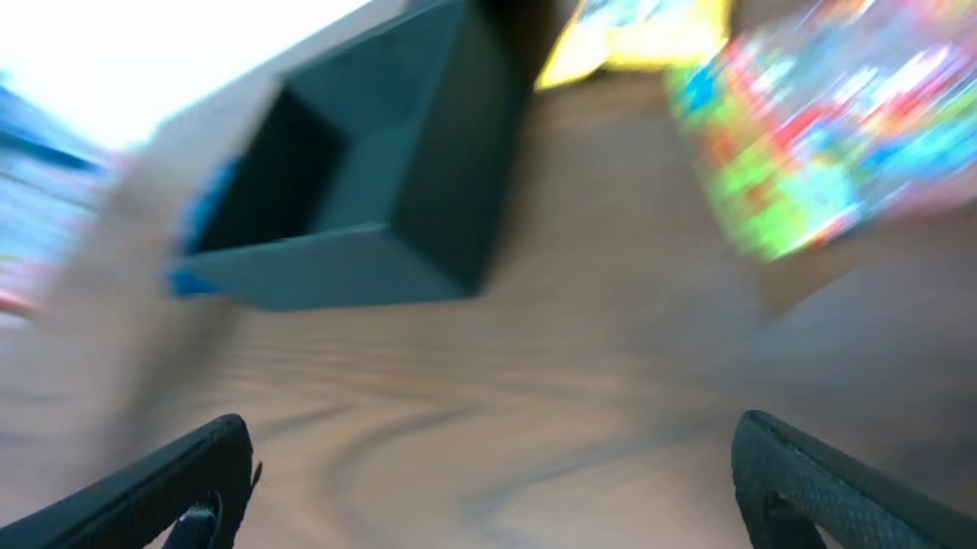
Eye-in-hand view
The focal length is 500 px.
how much to move the arm left or right and up or down so it lines up with the yellow packet at pixel (x=626, y=35)
A rough figure will do.
Answer: To point right at the yellow packet at pixel (x=626, y=35), I need to shift 8 cm to the right and 8 cm up.
If the end effector travels 20 cm straight along where it's pointed, does it stop short of the yellow packet at pixel (x=626, y=35)?
Answer: Yes.
